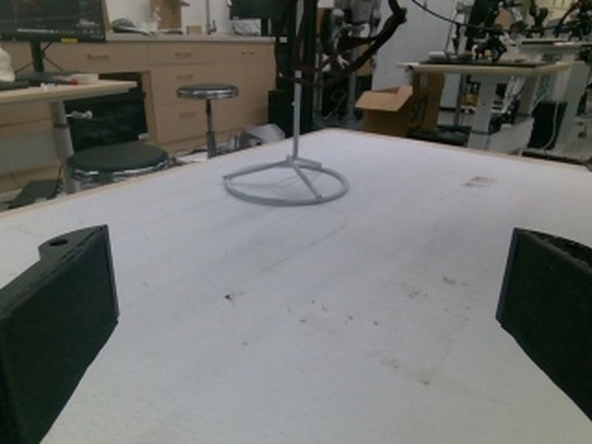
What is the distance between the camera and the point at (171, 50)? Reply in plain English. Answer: It's roughly 2698 mm from the lens.
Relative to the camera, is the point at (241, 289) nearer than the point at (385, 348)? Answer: no
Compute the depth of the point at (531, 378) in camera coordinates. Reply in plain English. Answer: That's 200 mm.
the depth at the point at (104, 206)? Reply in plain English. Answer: 380 mm.
